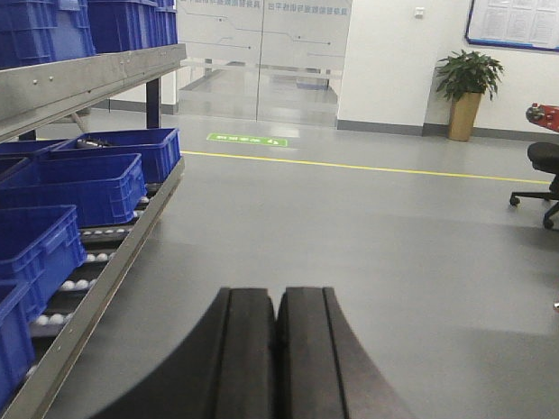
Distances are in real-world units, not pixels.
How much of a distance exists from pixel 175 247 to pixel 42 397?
125.5cm

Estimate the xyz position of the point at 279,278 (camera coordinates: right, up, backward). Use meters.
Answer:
(-0.002, -0.298, -1.913)

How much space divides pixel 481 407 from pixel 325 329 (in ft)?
4.901

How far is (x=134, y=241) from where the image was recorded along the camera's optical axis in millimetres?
1428

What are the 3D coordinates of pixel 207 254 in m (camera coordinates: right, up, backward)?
(-0.332, -0.209, -2.053)

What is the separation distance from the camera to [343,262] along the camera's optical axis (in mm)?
2092

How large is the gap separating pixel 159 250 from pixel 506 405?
1463mm

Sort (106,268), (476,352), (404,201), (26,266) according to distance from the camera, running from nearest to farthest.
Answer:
1. (26,266)
2. (106,268)
3. (476,352)
4. (404,201)

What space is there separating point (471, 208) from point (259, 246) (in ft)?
5.073

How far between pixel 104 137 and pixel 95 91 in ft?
3.813

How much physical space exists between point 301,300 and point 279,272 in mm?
1869

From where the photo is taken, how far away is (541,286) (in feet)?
6.736

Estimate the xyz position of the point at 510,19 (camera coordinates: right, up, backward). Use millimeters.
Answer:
(2474, 2040, -4731)

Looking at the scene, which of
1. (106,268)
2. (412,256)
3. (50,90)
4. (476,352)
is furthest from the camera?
(412,256)

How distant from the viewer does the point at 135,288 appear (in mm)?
1753

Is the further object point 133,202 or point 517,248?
point 517,248

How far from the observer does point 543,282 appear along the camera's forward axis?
2.090 metres

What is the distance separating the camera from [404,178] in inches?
133.99

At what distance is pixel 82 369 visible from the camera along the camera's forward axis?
4.401ft

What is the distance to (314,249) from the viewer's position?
219.5 cm

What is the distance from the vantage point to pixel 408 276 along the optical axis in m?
2.037

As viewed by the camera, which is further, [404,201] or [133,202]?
[404,201]

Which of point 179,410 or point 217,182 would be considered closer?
point 179,410
